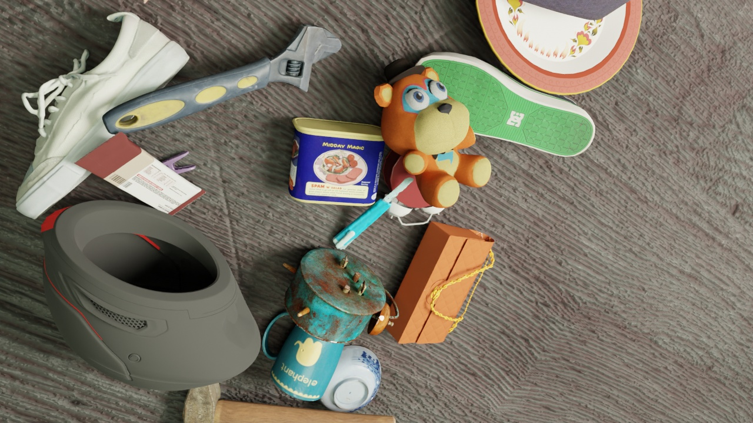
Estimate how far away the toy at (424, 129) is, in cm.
62.7
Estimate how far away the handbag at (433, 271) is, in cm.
76.9
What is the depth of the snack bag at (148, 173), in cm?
59.8
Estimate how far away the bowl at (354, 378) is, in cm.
80.7
